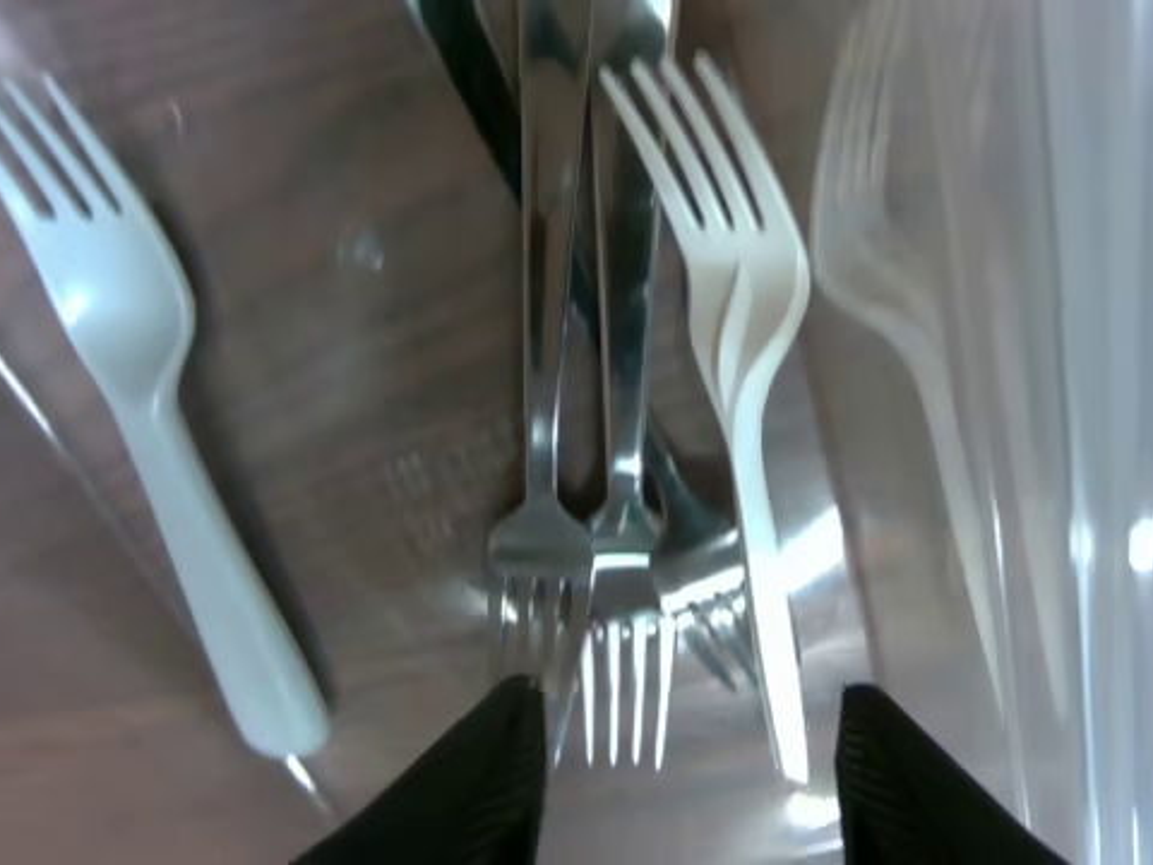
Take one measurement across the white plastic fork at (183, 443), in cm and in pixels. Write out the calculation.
Physical size ~ 15.7 cm
Opposite edges: (16, 87), (323, 741)
Size in the image = sqrt((323 - 16)**2 + (741 - 87)**2) = 722 px
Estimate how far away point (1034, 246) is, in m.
0.16
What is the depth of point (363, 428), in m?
0.17
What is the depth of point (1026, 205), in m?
0.15
